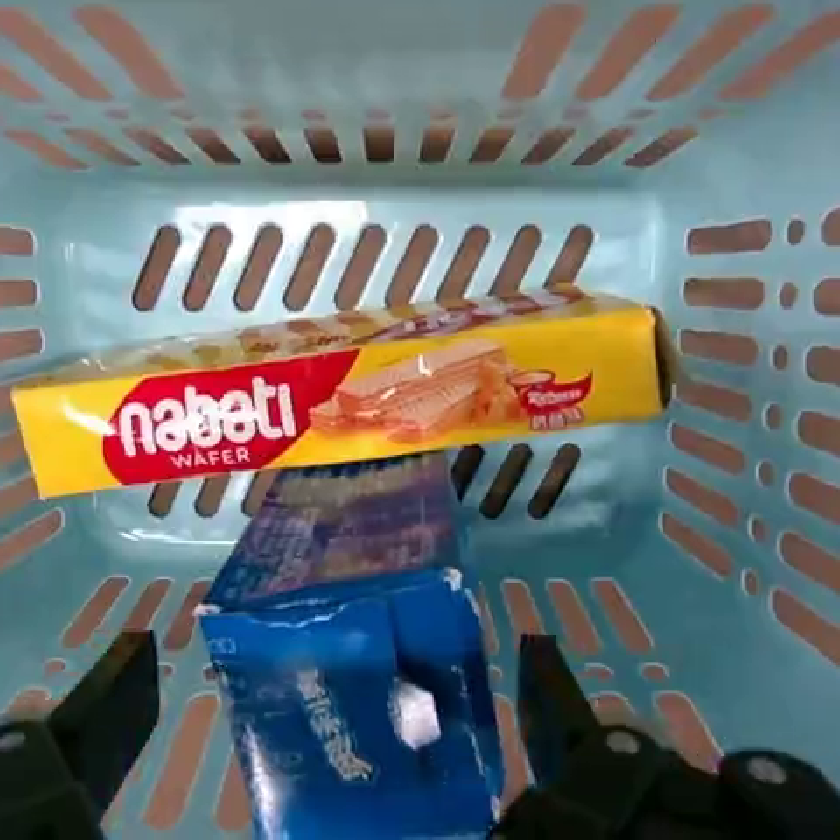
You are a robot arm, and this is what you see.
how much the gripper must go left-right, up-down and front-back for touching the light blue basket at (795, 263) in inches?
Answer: right by 5.3, then up by 3.7, then forward by 2.5
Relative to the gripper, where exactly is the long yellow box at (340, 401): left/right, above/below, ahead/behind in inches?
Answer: left by 0.2, then up by 2.1, then forward by 2.2
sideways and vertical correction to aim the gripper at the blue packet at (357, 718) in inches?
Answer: right by 0.2, then down by 0.2
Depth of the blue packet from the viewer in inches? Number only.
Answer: 5.3
